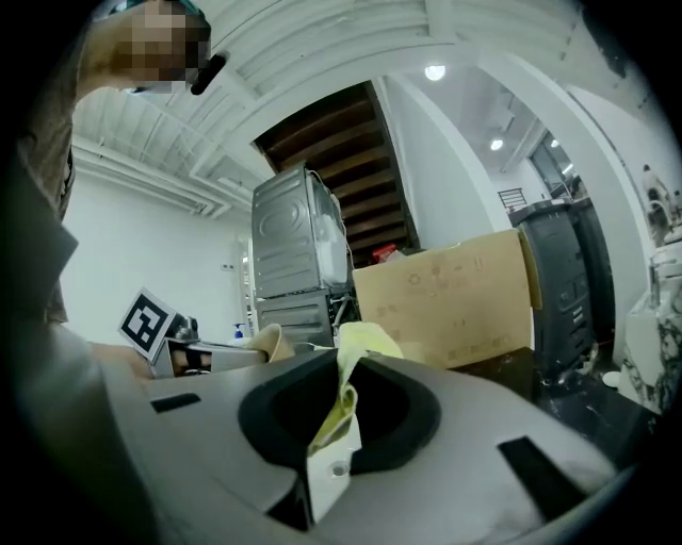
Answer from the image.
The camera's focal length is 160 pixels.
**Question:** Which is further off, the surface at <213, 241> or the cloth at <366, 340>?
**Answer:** The surface at <213, 241> is farther.

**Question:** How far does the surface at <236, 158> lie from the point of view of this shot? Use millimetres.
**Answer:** 1297 millimetres.

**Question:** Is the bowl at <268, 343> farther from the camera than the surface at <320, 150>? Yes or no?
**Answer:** no

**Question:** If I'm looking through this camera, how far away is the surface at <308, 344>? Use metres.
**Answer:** It's roughly 0.778 metres from the lens.

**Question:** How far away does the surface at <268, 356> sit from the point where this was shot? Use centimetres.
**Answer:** 19.8 centimetres or so.

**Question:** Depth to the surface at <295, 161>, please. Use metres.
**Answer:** 1.492 metres or so.

